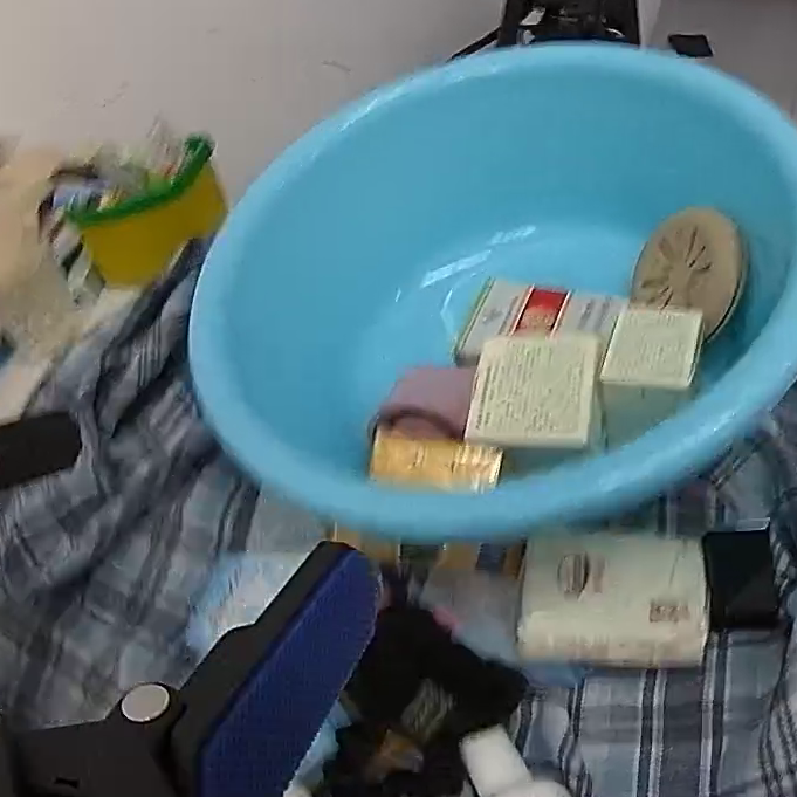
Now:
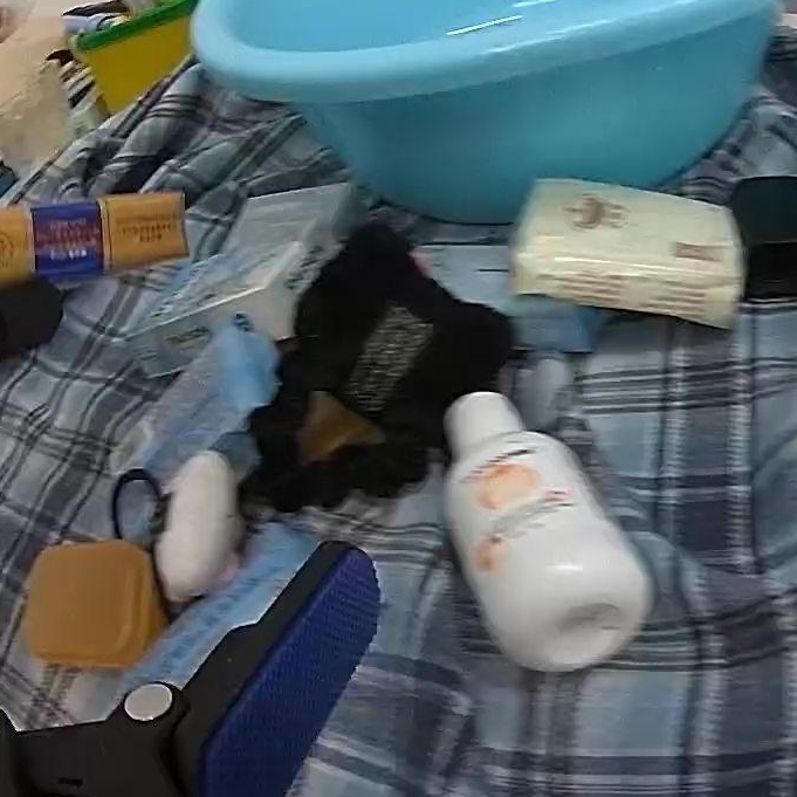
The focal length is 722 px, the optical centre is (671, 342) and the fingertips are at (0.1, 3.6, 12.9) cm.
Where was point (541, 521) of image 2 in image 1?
out of view
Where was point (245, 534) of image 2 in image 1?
out of view
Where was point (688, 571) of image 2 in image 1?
out of view
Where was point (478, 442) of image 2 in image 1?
[499, 787]
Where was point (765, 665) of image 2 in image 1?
out of view
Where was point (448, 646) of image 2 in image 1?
out of view
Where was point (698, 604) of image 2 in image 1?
out of view
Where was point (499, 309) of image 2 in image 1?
[506, 662]
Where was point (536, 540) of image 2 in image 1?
out of view
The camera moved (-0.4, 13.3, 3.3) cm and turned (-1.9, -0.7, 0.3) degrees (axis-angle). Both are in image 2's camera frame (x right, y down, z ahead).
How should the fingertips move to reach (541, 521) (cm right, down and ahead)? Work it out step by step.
In image 1: out of view, so can't triangulate
Estimated depth ≈ 15.8 cm
Right of the camera ≈ -3.0 cm
Down from the camera ≈ 4.1 cm
From the fingertips = (right, down, depth) - fingertips = (-3.0, 4.1, 15.8) - (0.1, 3.6, 12.9) = (-3.1, 0.5, 2.9) cm
Between the fingers? no
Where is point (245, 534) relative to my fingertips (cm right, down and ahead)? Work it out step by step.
In image 1: out of view, so can't triangulate
Estimated depth ≈ 19.7 cm
Right of the camera ≈ -13.7 cm
Down from the camera ≈ 6.2 cm
From the fingertips = (right, down, depth) - fingertips = (-13.7, 6.2, 19.7) - (0.1, 3.6, 12.9) = (-13.8, 2.6, 6.8) cm
Between the fingers? no
